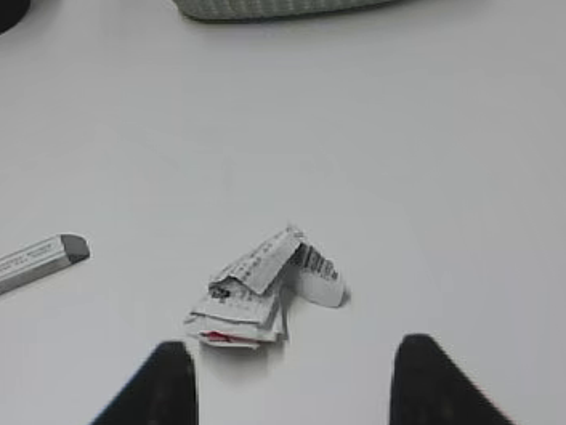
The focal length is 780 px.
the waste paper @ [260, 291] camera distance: 35.4 cm
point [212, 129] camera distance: 45.2 cm
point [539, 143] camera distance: 41.7 cm
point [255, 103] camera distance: 46.2 cm
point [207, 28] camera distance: 51.2 cm
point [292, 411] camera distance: 33.9 cm
